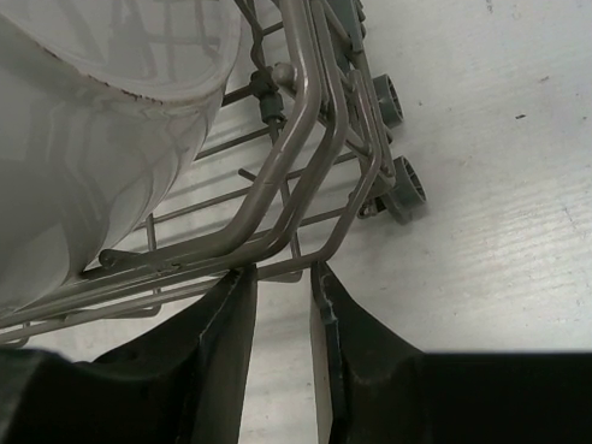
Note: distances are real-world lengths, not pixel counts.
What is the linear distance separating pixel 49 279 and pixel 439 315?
17.4 centimetres

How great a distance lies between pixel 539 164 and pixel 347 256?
4.19 inches

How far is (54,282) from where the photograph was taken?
0.14m

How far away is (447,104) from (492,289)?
99 millimetres

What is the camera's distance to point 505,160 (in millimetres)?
231

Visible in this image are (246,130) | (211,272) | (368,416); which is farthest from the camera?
(246,130)

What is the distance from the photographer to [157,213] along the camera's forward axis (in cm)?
31.8

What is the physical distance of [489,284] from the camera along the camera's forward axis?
225mm

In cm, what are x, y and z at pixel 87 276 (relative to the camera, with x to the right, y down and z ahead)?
(-6.6, 1.7, 14.9)

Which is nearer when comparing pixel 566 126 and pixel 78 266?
pixel 78 266

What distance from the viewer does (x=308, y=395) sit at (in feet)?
0.83

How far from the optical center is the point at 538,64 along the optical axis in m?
0.23

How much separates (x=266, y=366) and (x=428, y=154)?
14.7 cm

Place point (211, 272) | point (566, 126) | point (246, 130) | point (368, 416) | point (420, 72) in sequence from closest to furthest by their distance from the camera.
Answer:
point (368, 416) < point (211, 272) < point (566, 126) < point (420, 72) < point (246, 130)

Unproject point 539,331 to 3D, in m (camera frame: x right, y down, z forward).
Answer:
(0.111, 0.050, 0.213)

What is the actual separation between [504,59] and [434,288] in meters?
0.12

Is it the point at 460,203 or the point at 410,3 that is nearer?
the point at 460,203

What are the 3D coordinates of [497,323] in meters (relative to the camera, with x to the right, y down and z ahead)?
(0.095, 0.048, 0.221)

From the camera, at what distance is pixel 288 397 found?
257 millimetres

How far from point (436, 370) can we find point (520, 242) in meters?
0.21

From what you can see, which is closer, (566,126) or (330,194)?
(566,126)

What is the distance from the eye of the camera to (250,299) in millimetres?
134

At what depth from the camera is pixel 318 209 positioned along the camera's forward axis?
272 mm
